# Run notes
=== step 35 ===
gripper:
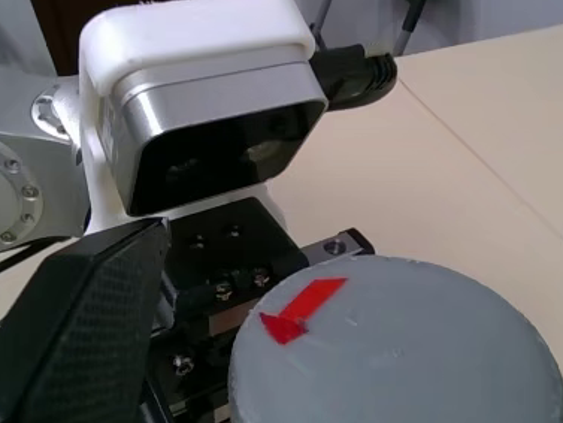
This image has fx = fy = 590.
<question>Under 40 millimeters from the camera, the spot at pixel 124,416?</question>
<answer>Nope</answer>
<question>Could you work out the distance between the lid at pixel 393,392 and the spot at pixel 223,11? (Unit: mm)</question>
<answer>80 millimeters</answer>
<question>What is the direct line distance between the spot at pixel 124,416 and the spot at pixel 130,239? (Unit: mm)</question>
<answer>23 millimeters</answer>
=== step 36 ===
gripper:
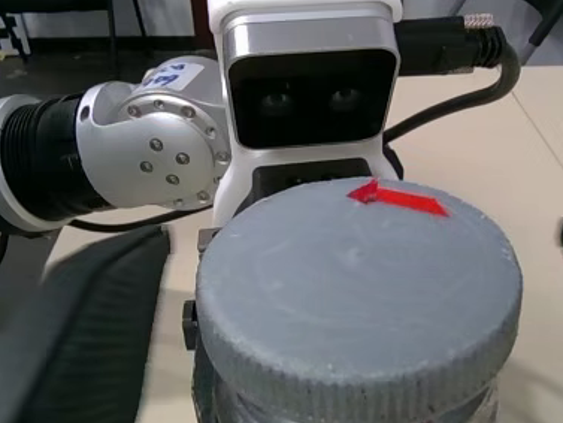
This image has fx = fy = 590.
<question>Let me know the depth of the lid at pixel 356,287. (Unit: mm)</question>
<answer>79 millimeters</answer>
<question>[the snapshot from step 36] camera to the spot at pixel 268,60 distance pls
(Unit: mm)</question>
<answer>139 millimeters</answer>
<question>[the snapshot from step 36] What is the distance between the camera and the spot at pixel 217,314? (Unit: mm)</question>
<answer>81 millimeters</answer>
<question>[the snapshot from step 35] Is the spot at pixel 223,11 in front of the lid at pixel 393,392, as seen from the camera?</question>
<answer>Nope</answer>
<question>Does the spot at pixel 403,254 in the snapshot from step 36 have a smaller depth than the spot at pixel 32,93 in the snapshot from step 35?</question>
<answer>Yep</answer>
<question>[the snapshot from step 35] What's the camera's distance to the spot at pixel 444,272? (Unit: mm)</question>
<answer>94 millimeters</answer>
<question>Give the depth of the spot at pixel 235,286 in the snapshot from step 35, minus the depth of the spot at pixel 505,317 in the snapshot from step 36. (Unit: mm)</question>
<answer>68 millimeters</answer>
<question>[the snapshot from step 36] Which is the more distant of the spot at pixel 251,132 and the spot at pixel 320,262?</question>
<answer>The spot at pixel 251,132</answer>
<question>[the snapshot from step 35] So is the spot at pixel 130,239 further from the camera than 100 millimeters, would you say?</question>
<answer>Nope</answer>
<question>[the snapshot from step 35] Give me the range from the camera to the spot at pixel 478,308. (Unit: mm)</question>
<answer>89 millimeters</answer>
